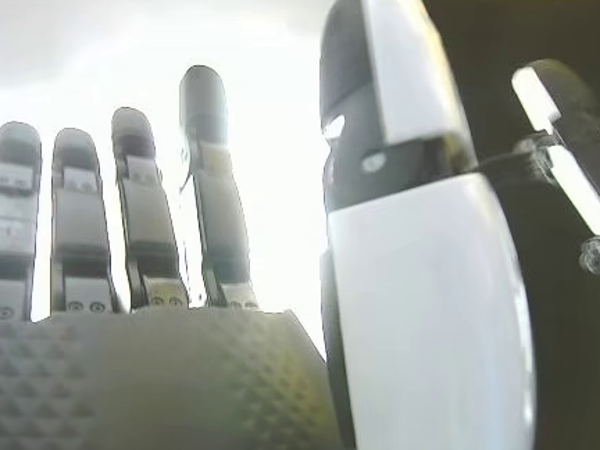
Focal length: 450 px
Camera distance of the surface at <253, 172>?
0.444 metres.

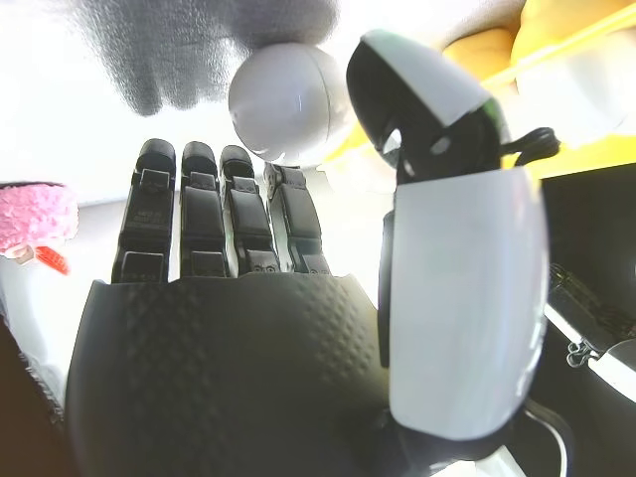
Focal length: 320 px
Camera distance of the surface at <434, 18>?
0.119 metres.

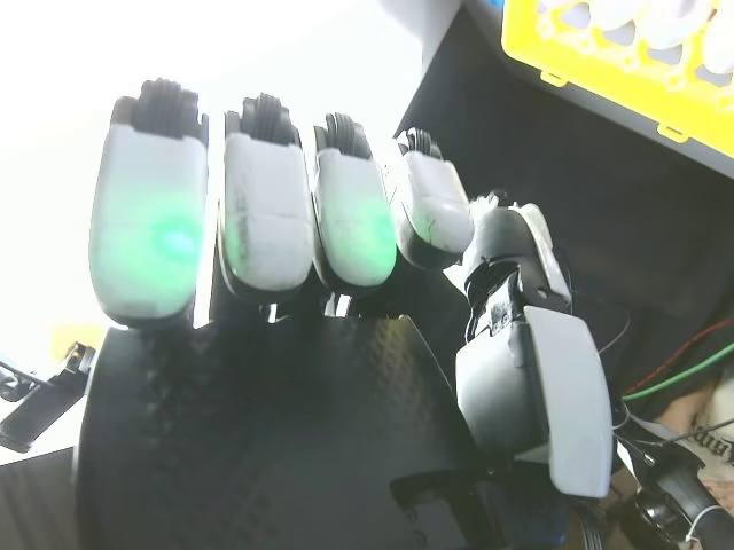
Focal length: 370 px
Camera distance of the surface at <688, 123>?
0.315 metres.

